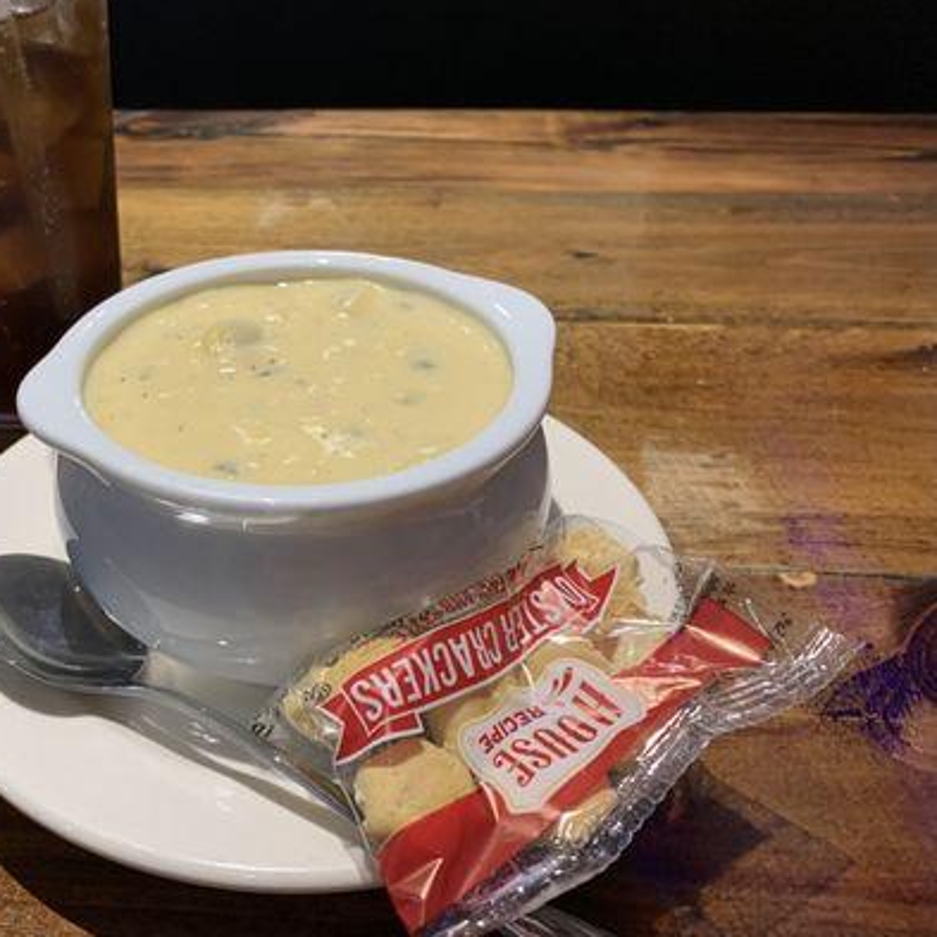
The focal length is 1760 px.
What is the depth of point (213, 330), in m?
0.436
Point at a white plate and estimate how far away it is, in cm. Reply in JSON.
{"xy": [129, 740], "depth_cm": 38.2}
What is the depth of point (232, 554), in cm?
37.3
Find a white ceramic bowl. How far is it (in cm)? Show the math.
Location: (289, 537)
Edges: (65, 532), (542, 451)
Apparent size = sqrt((542 - 65)^2 + (532 - 451)^2) = 484 px
Physical size ≈ 10.5 cm
Depth = focal length * physical size / apparent size = 1760 * 10.5 / 484 = 38.2 cm
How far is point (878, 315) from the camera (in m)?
0.571
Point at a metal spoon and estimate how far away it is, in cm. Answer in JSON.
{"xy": [94, 654], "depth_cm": 40.0}
